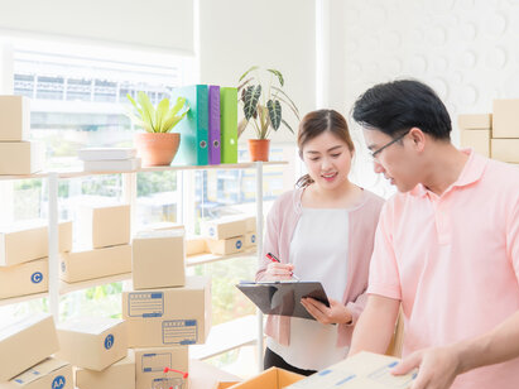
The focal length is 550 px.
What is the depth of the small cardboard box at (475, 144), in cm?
281.6
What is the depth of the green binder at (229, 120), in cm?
274.0
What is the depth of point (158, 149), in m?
2.506
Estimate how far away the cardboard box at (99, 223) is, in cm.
228.5
